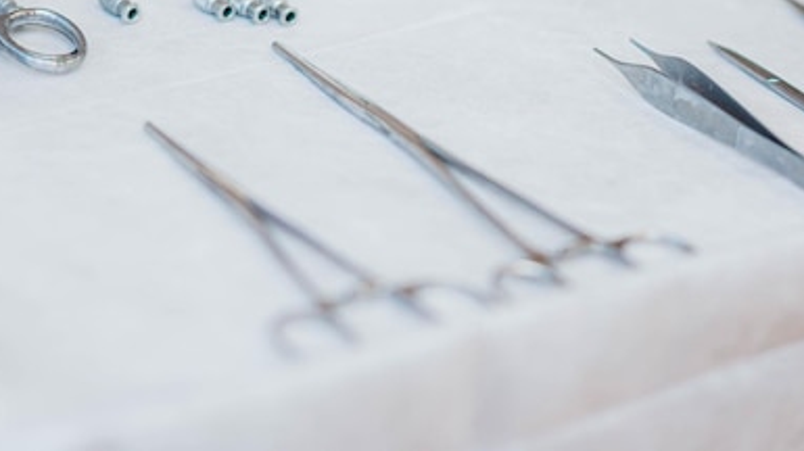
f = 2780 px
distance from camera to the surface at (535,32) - 1181 millimetres.
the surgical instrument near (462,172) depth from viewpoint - 1078 millimetres.
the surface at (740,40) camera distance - 1185 millimetres.
